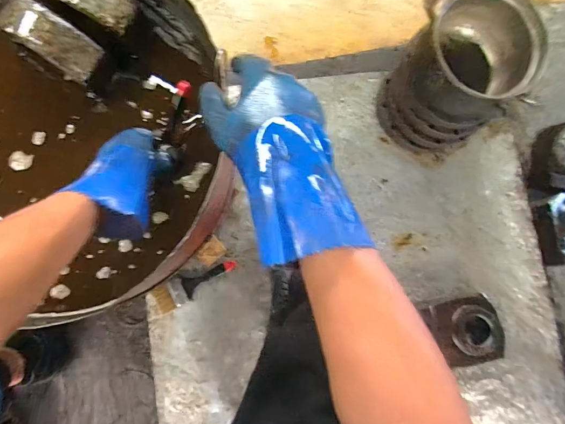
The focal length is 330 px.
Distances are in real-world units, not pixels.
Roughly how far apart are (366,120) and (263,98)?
745 millimetres

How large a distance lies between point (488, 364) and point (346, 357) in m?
0.884

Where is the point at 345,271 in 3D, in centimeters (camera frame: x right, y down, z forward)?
(4.6, 4.5, 25.0)

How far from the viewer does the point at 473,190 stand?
97.1 centimetres

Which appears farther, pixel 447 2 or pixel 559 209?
pixel 559 209

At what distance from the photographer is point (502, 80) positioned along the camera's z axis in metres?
0.795

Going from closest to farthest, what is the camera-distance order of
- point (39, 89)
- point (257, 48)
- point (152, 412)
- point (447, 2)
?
point (39, 89) < point (447, 2) < point (152, 412) < point (257, 48)

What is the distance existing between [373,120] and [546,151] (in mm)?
621

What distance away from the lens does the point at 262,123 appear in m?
0.263

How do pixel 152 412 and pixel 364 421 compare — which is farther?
pixel 152 412

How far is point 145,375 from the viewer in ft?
2.526

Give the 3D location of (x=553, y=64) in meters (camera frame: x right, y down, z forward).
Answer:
(0.878, -0.480, 1.151)

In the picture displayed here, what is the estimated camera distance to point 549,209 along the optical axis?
3.274 feet

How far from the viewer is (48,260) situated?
307mm

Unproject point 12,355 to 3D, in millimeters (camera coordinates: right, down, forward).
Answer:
(-527, 279, 606)

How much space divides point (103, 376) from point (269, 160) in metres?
0.800

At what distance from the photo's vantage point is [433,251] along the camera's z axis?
943 millimetres

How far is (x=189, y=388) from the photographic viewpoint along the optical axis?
768mm

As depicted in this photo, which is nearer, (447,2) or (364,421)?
(364,421)

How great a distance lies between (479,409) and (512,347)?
19.1 centimetres

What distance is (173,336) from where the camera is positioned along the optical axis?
0.776 meters

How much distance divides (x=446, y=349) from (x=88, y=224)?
86.9cm

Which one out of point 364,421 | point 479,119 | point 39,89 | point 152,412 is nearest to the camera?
point 364,421
